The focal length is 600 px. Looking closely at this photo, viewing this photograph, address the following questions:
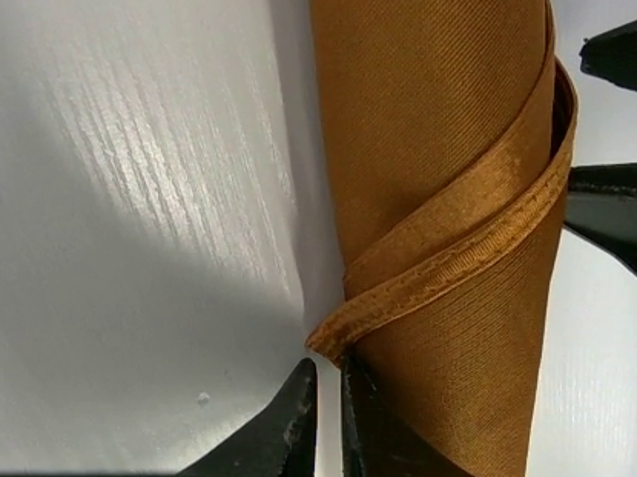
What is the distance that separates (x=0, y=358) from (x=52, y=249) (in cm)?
2.3

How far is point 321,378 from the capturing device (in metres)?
0.156

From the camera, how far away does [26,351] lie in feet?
0.379

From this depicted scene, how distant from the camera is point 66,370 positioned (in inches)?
4.74

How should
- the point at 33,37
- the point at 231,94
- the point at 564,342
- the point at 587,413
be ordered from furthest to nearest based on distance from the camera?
the point at 587,413, the point at 564,342, the point at 231,94, the point at 33,37

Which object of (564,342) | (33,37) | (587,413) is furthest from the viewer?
(587,413)

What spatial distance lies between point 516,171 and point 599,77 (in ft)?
0.219

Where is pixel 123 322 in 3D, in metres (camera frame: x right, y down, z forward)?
(-0.040, 0.018, 0.124)

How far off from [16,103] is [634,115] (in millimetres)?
183

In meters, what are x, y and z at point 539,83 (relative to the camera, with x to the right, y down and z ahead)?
(0.044, -0.031, 0.121)

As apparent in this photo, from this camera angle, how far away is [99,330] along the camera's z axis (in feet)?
0.399

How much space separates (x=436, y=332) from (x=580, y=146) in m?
0.095

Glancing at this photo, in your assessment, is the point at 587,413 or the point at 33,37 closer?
the point at 33,37

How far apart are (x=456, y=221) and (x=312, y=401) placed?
0.048 m

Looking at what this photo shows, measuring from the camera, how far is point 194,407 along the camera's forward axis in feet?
0.453

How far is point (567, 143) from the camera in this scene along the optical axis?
13.0cm

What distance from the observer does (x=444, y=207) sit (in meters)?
0.122

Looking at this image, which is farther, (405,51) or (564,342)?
(564,342)

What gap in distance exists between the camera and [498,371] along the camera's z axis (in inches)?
5.28

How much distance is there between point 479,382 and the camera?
0.438ft

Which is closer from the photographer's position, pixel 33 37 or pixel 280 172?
pixel 33 37

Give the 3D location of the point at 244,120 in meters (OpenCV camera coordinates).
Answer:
(-0.015, -0.024, 0.127)

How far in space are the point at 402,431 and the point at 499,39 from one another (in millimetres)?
76
